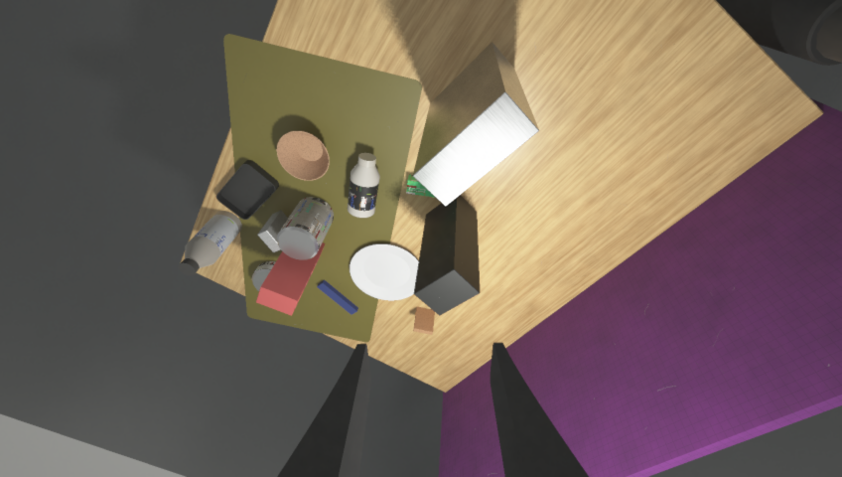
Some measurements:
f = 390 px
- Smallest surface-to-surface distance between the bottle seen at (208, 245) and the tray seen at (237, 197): 0.019 metres
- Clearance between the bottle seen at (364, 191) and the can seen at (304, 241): 0.044 metres
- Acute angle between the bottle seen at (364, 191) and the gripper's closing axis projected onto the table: 78 degrees
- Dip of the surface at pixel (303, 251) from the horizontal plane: 0 degrees
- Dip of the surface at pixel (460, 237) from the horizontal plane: 90 degrees
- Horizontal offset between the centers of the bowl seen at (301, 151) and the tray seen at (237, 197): 0.162 metres
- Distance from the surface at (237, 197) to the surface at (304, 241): 0.201 metres
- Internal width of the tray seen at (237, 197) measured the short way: 0.069 metres
